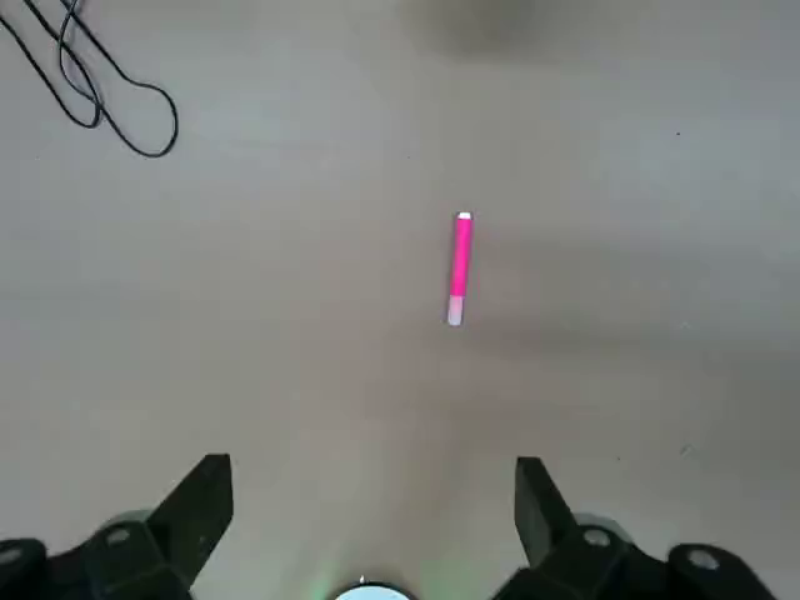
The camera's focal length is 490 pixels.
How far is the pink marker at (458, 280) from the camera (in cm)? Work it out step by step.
Actual size: about 13.4 cm
Opposite edges: (454, 325), (465, 212)
Apparent size = sqrt((465 - 454)^2 + (325 - 212)^2) = 114 px
Distance from the camera = focal length * actual size / apparent size = 490 * 13.4 / 114 = 57.6 cm
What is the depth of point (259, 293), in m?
0.59
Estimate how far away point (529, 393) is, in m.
0.61
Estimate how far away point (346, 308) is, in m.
0.59
